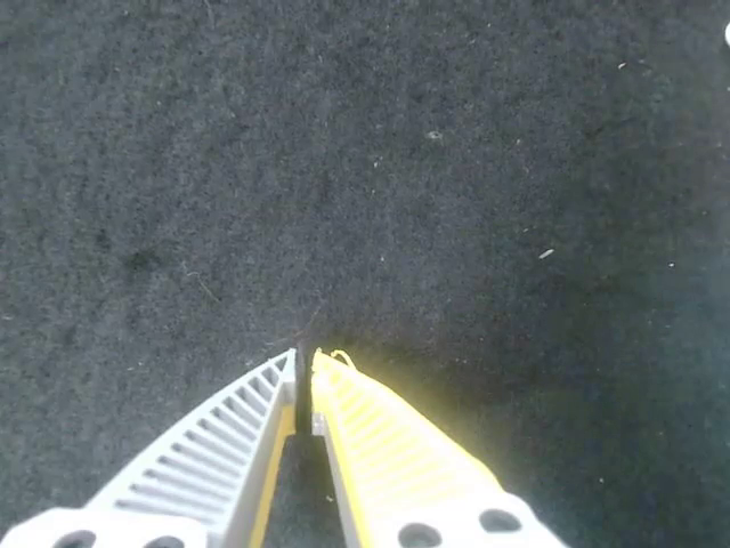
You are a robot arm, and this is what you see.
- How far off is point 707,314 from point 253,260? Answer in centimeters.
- 8.1 cm.
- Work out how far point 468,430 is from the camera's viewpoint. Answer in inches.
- 3.6 in.
